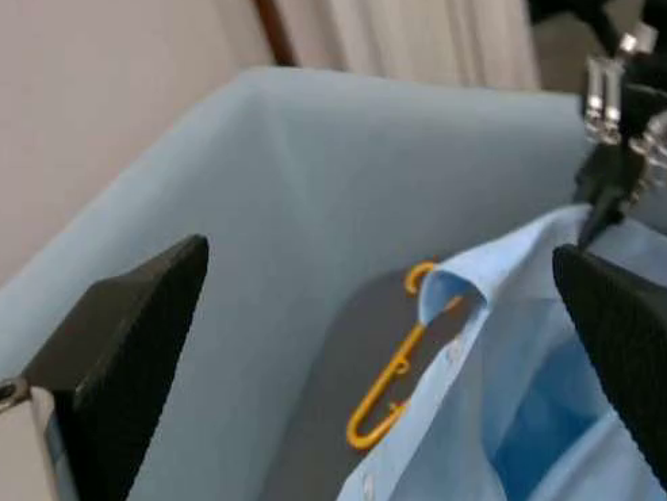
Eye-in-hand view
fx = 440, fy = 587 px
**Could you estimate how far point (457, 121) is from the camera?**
25 inches

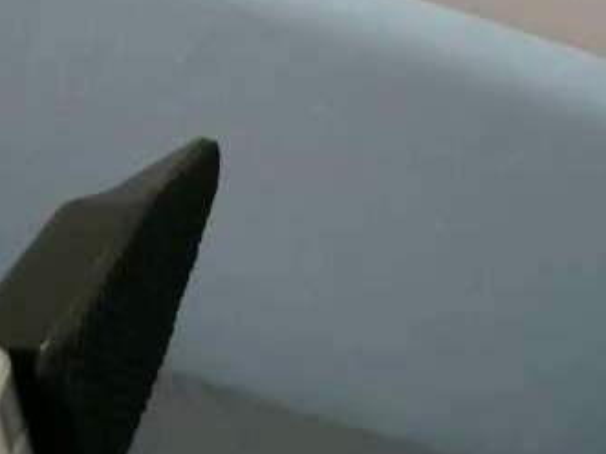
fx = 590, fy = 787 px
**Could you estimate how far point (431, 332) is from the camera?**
23 inches

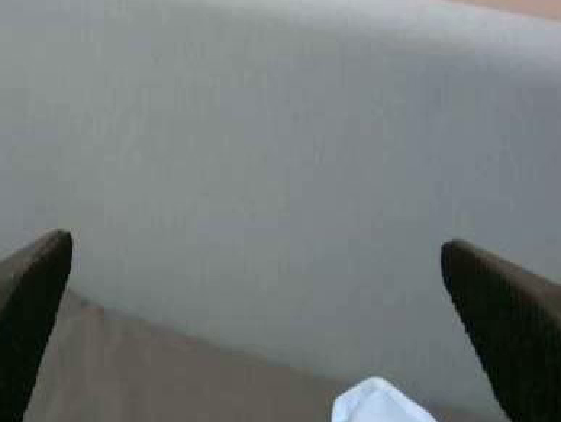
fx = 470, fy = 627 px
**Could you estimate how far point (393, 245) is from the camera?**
20 inches

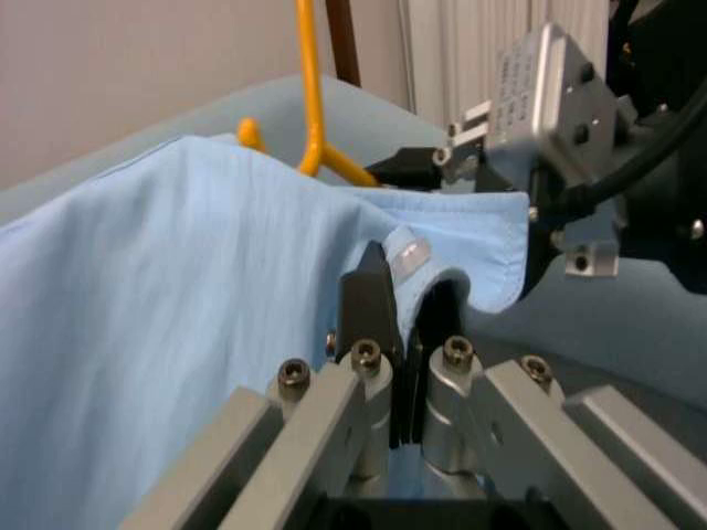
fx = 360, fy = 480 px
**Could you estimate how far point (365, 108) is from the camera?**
23 inches

